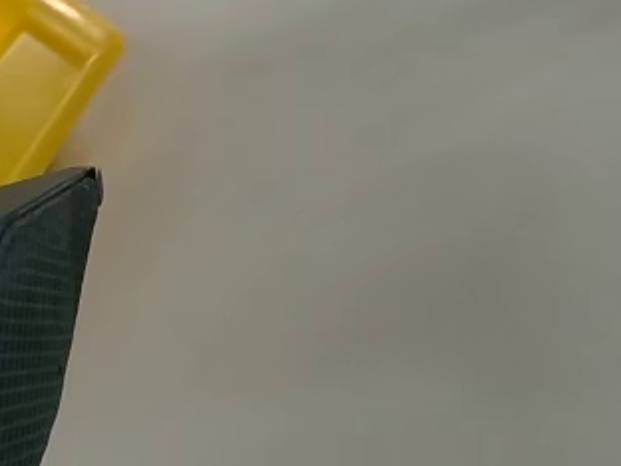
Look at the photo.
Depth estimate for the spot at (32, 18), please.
It's about 0.236 meters away.

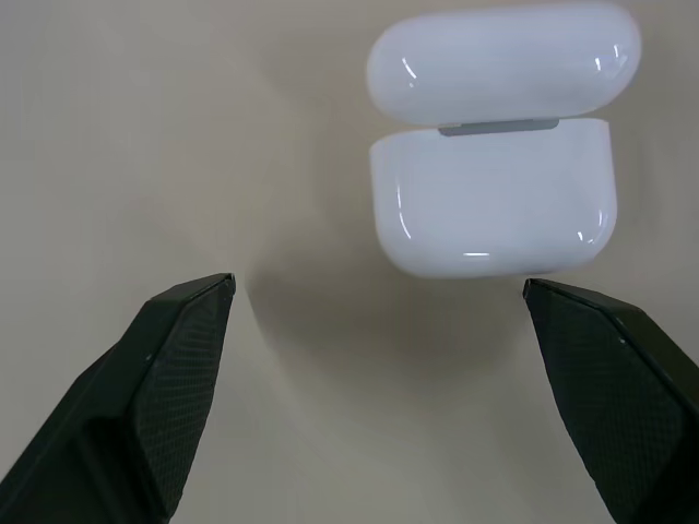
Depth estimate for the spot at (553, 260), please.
It's about 0.078 meters away.

